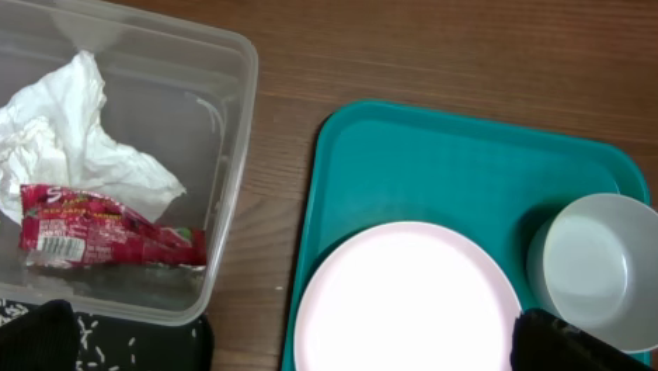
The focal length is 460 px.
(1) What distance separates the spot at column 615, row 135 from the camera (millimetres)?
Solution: About 447 mm
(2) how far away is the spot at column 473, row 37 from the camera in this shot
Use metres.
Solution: About 0.435 m
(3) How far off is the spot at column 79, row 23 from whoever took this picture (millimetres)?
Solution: About 295 mm
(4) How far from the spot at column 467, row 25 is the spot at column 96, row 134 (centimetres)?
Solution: About 34.3 cm
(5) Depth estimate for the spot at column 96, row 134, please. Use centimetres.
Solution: About 32.6 cm
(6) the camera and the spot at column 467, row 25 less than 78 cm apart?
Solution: Yes
